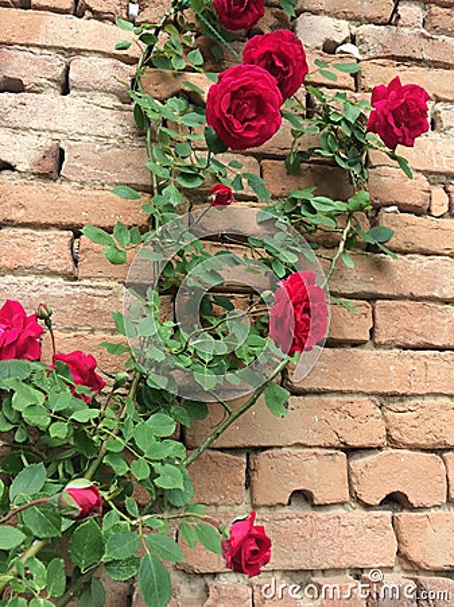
the red rose @ (244, 107) width across	0.3 ft
the weathered brick @ (322, 546) size along longest axis	0.8 ft
closer to camera (the rose bud @ (247, 546) vs the weathered brick @ (322, 546))	the rose bud
3D dist the weathered brick @ (322, 546) to the red rose @ (244, 107)	1.7 ft
the red rose @ (244, 107) depth value	4.2 ft
